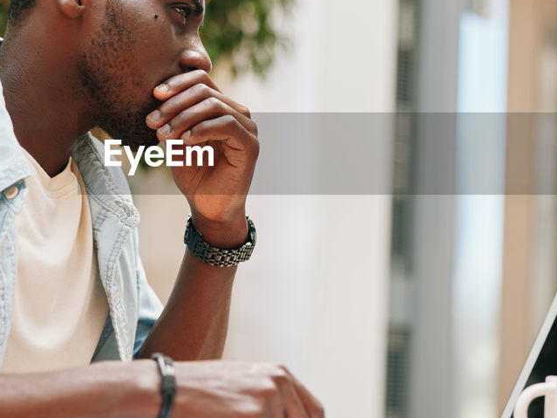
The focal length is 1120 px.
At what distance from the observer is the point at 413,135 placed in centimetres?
325

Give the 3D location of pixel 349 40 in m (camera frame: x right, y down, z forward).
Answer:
(0.20, -0.47, 3.13)

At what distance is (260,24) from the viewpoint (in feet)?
8.78

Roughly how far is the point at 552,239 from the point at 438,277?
658 millimetres

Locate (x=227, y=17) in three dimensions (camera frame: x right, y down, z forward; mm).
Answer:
(-121, -457, 2668)

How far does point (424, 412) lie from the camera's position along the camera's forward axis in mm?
3214

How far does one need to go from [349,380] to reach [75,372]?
220 centimetres

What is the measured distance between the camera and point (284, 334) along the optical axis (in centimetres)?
354

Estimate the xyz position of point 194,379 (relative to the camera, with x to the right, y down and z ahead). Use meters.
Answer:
(-0.07, 0.14, 0.90)

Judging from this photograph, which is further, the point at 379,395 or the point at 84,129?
the point at 379,395

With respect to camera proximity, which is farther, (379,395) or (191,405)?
(379,395)

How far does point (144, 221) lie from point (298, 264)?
531 millimetres

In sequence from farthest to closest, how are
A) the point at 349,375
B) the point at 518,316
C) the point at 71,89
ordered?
1. the point at 518,316
2. the point at 349,375
3. the point at 71,89

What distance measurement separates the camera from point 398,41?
3.24 m

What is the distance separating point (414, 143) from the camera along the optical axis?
3.27 meters

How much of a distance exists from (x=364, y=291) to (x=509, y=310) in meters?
0.79

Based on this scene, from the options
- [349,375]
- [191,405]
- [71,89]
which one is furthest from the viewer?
[349,375]

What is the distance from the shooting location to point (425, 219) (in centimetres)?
326

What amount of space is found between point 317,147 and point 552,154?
83 cm

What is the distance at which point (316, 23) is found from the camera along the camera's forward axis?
11.8ft

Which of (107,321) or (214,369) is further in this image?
(107,321)

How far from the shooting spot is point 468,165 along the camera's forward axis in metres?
3.34

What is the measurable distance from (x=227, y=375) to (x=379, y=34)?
2293 millimetres
